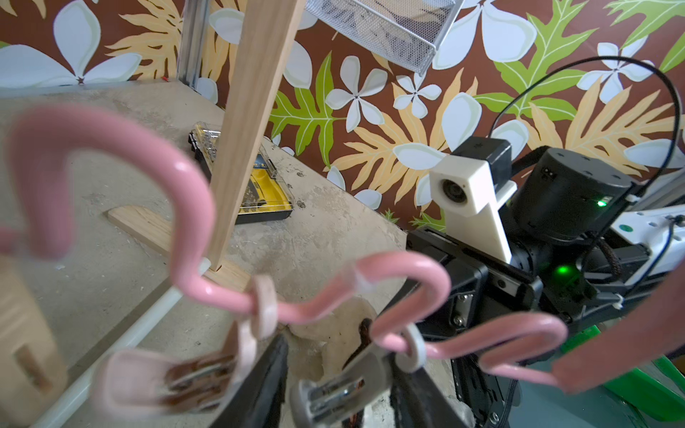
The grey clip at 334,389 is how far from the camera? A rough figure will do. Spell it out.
nine centimetres
